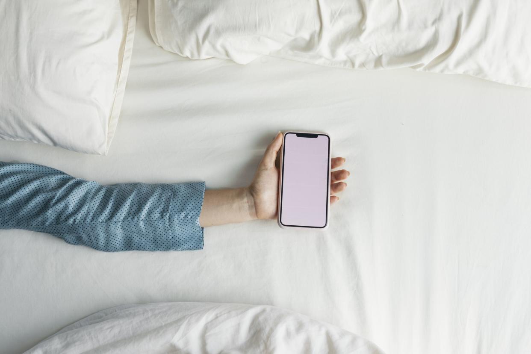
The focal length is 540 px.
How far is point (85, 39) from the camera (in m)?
0.819
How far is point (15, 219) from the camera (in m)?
0.844
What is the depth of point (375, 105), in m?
0.873
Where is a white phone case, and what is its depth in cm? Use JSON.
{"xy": [281, 184], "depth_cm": 85.1}
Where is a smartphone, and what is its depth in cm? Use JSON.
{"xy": [305, 180], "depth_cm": 85.5}
